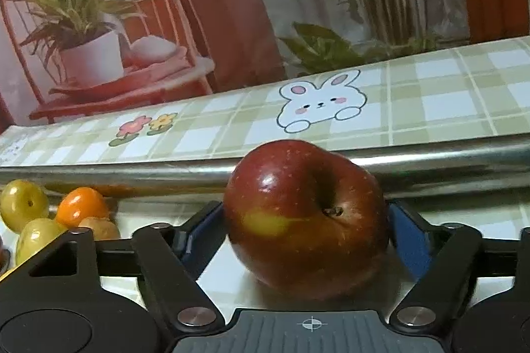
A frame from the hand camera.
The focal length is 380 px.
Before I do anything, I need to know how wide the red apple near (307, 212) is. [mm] 58mm.
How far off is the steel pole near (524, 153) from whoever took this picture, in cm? 15cm.
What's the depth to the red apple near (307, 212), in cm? 12cm.
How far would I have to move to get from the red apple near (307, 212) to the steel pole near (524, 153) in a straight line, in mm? 109mm.
